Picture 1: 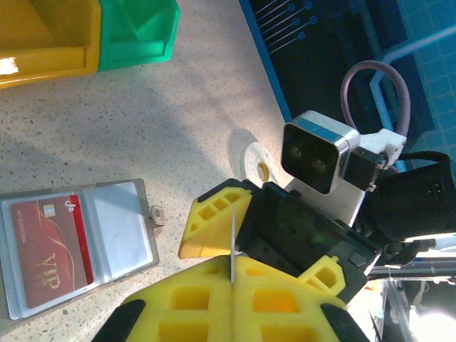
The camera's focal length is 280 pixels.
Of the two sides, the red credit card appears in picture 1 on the left.
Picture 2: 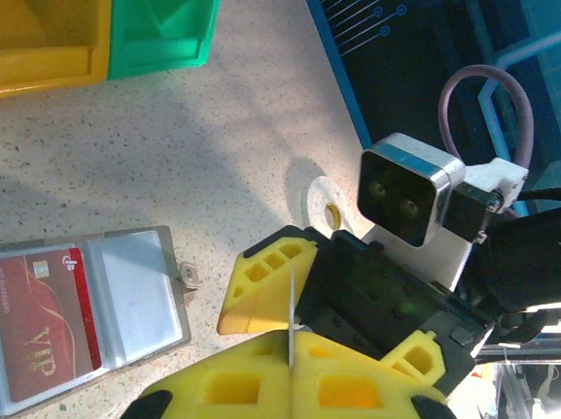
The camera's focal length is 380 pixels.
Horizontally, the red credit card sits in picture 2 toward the left.
